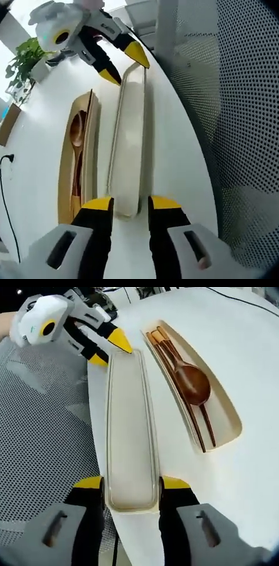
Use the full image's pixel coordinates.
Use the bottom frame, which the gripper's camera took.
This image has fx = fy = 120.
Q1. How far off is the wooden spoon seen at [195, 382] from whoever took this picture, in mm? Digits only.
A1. 115

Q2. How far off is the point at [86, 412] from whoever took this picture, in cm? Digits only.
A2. 22.2

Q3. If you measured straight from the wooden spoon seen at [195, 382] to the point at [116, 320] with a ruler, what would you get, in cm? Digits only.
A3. 38.7

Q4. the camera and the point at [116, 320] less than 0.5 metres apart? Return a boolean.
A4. true

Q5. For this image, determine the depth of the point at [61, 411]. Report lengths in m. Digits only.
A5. 0.185

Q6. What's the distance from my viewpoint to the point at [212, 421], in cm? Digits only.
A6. 11.8

